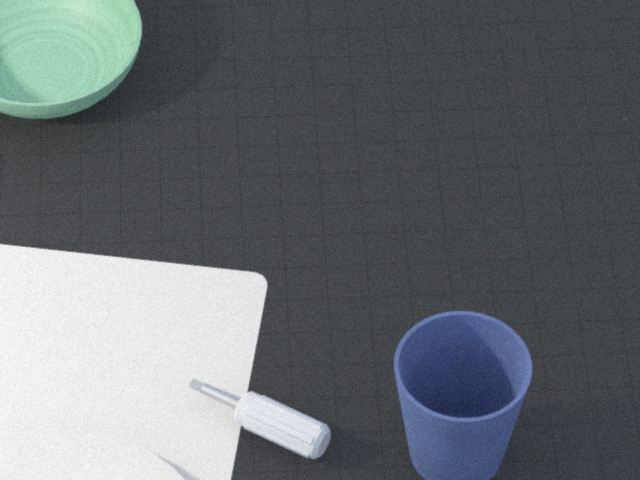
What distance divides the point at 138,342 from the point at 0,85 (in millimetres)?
268

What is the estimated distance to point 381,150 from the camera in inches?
79.73

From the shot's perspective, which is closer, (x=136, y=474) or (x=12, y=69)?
(x=136, y=474)

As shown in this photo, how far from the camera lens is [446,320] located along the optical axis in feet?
5.920

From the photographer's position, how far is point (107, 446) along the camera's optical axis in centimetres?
183.5

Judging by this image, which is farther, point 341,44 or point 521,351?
point 341,44

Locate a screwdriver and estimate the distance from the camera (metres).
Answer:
(273, 420), 1.836 metres

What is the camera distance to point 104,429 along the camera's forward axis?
1861 millimetres

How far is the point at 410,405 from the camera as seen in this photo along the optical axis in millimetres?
1763

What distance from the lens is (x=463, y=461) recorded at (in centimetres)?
179.5

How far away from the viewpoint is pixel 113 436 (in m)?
1.839

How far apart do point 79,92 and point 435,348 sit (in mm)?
397

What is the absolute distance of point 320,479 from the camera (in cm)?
183.6

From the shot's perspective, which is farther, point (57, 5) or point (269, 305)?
point (57, 5)

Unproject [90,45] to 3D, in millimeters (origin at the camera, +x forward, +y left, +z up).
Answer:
(2085, 177, 150)

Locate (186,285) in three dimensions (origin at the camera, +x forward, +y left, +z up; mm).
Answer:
(1941, 96, -33)

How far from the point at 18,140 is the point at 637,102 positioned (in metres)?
0.471

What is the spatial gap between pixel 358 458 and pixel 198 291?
184mm
